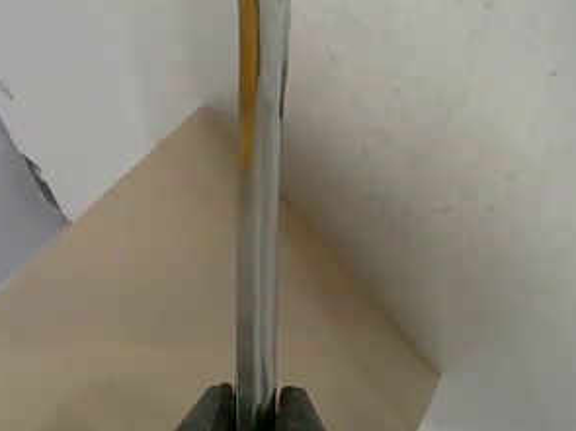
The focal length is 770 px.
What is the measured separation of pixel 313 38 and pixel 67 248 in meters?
0.15

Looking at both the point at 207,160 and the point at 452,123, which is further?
the point at 207,160

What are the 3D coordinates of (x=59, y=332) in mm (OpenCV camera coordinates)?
(-99, 51, 329)

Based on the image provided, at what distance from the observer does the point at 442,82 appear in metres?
0.34

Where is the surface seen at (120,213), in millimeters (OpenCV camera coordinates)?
(-87, 0, 399)

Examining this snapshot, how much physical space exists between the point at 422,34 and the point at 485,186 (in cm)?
8.1

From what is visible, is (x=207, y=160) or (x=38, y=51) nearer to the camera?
(x=207, y=160)

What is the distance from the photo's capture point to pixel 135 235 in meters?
0.39

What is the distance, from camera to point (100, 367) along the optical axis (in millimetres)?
329

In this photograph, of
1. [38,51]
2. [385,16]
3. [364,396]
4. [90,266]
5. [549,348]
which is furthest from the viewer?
[38,51]

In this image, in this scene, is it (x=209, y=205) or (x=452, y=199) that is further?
(x=209, y=205)

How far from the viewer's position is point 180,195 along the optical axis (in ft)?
1.39

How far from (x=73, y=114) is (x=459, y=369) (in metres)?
0.42

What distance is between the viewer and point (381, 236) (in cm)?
47.1

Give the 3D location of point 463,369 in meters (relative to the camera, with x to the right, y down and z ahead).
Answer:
(0.121, 0.107, 0.519)

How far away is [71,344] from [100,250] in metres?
0.06

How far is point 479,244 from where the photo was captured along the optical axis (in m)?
0.40

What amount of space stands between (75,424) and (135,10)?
0.28 meters

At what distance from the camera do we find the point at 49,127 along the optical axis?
79.8 cm

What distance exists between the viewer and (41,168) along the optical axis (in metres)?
0.94

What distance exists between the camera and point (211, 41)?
45.1cm

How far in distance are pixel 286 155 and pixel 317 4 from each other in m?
0.14

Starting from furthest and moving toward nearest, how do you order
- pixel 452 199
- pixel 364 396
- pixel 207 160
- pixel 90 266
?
pixel 364 396, pixel 207 160, pixel 452 199, pixel 90 266
